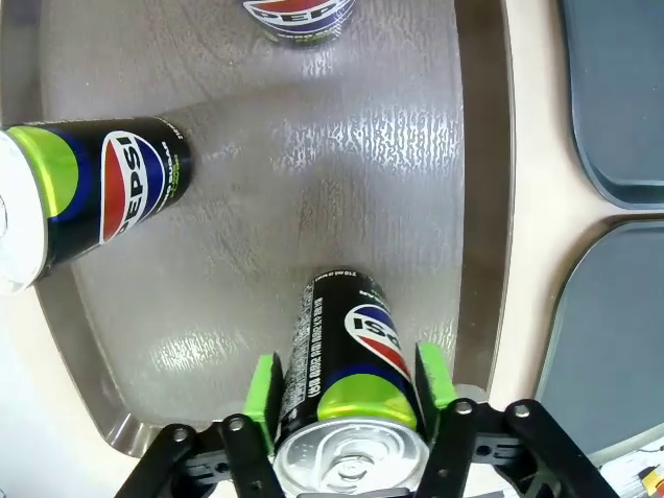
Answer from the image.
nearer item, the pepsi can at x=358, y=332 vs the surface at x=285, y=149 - the pepsi can at x=358, y=332
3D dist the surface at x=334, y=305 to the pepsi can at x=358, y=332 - 2.6 cm
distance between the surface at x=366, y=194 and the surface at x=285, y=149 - 4.9 cm
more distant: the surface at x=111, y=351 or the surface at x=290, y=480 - the surface at x=111, y=351
